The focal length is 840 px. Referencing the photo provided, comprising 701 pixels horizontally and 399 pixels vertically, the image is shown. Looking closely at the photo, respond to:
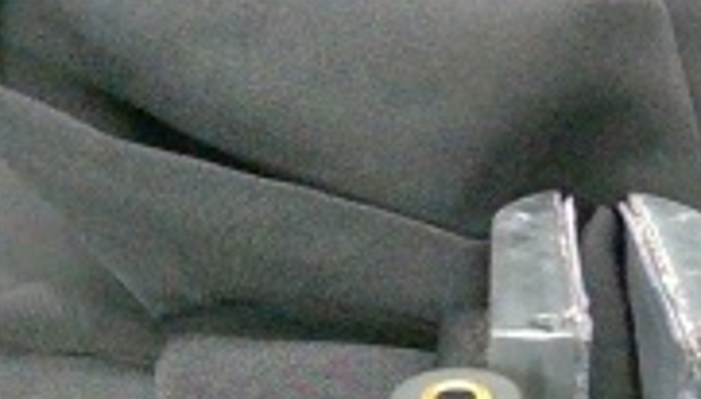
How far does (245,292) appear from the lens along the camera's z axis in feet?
0.397

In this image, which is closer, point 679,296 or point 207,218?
point 679,296

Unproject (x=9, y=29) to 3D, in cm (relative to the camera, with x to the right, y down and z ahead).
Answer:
(-5.1, -2.6, 14.3)

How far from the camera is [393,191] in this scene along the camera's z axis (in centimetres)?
12.0

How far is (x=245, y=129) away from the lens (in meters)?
0.126

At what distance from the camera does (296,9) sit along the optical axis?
12.2 centimetres

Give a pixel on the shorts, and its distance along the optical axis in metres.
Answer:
(284, 79), 0.122 metres

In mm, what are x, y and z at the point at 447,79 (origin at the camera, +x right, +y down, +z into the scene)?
(13, -16, 114)

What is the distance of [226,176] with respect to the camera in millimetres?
115

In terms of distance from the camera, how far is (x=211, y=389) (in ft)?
0.351

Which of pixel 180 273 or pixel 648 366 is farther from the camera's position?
pixel 180 273

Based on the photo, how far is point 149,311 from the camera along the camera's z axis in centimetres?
13.4

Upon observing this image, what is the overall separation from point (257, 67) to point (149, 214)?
2.5 cm

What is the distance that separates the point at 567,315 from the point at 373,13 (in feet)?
0.191

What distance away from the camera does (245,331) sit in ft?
0.402

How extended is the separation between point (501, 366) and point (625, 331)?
23 mm
